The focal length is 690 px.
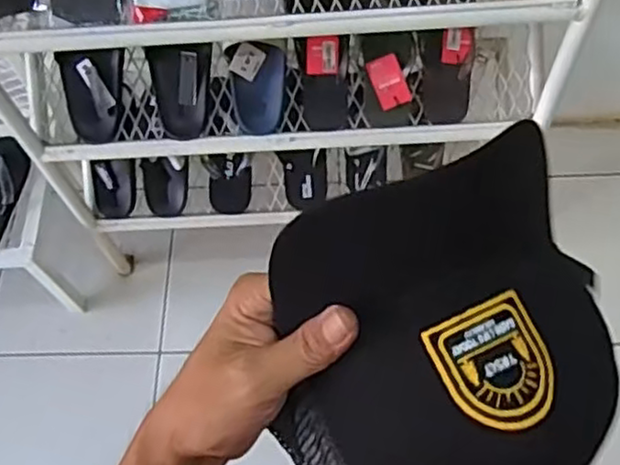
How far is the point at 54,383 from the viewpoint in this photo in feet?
5.19

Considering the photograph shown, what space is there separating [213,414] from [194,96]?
2.642ft

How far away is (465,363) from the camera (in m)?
0.33

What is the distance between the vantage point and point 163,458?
0.37 metres

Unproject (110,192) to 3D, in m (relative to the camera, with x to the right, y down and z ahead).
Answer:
(-0.397, -0.083, 1.360)

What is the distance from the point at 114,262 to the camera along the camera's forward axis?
5.220ft

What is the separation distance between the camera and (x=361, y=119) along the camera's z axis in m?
1.11

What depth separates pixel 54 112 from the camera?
1.19m

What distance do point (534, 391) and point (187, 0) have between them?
70.4cm

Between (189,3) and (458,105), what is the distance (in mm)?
468

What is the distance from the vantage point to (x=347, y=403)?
1.149 ft

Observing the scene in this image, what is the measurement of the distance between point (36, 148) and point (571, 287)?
965 mm

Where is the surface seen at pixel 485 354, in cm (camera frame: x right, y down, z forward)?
(8.0, 5.4, 32.5)

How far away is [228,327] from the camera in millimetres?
364

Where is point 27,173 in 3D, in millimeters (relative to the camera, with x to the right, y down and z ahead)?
(-570, -123, 1370)

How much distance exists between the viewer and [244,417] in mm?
353
